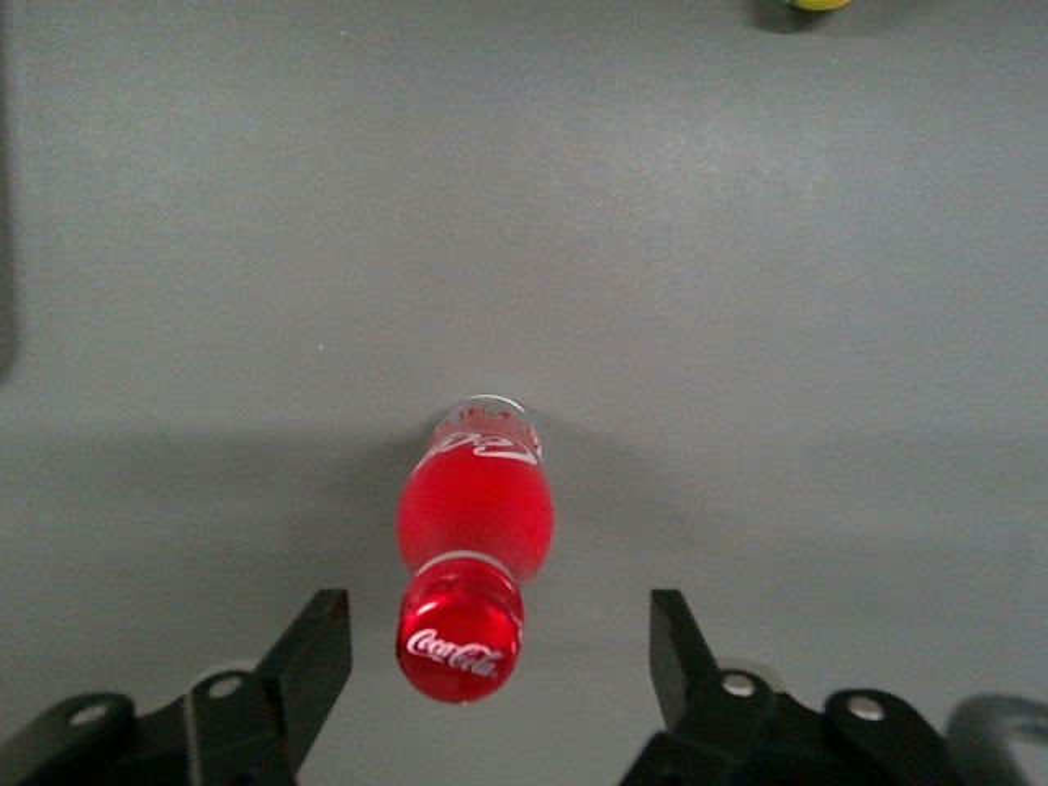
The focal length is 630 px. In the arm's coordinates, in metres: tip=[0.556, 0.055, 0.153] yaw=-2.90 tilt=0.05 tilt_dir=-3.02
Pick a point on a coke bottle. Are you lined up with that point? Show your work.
Coke bottle: pixel (475, 516)
Going straight down, the gripper lands at: (491, 610)
Error right in the picture ≈ -0.005 m
Error up in the picture ≈ 0.015 m
Picture right, in the arm's axes = (cos(yaw), sin(yaw)) = (cos(-2.90), sin(-2.90)) = (-0.971, -0.239)
Picture up, in the arm's axes = (-sin(yaw), cos(yaw)) = (0.239, -0.971)
Move = error right × picture right + error up × picture up = -0.005 × (-0.971, -0.239) + 0.015 × (0.239, -0.971) = (0.008, -0.013) m
New position = tip + move = (0.556, 0.055) + (0.008, -0.013) = (0.564, 0.042) m
Distance to move = √(0.008² + (-0.013)²) = 0.015 m
Lined up (within 0.02 m)? 0.015 < 0.02, so yes
